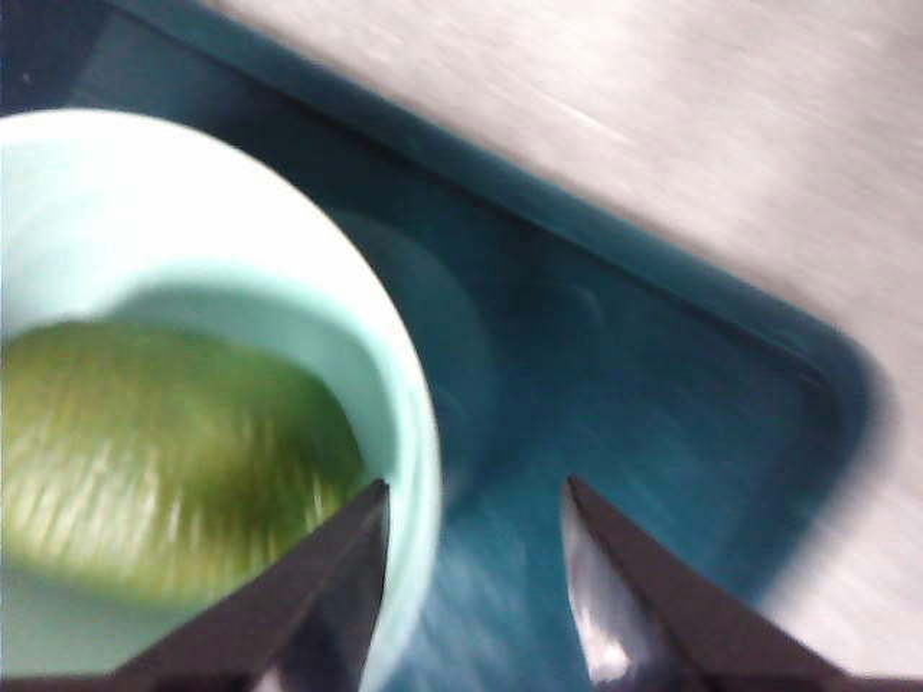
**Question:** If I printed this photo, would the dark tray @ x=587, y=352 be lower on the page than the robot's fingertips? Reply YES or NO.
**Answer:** NO.

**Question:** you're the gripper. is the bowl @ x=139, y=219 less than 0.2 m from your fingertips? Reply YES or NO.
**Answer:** YES

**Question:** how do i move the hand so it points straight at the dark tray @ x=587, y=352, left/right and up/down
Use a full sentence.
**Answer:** Move 0.027 m to the right and 0.014 m up to align with the dark tray.

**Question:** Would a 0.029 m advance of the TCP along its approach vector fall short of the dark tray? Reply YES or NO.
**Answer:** YES

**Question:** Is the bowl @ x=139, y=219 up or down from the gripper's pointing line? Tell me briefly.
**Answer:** Shift up.

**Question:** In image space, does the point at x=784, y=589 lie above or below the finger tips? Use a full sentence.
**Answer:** The point at x=784, y=589 appears below the finger tips in the image.

